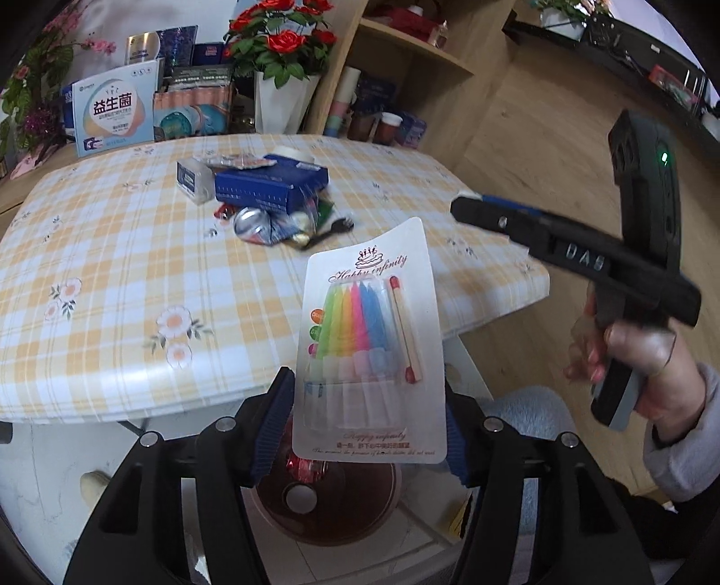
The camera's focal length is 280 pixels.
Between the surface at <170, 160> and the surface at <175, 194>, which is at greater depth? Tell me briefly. The surface at <170, 160> sits farther back.
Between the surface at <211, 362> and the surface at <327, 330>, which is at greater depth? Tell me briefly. The surface at <211, 362> sits farther back.
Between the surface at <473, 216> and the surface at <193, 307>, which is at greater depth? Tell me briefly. The surface at <193, 307> sits farther back.
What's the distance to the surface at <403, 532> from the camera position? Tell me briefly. Somewhere near 0.513 meters.
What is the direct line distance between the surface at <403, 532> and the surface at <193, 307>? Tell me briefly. About 0.704 meters apart.
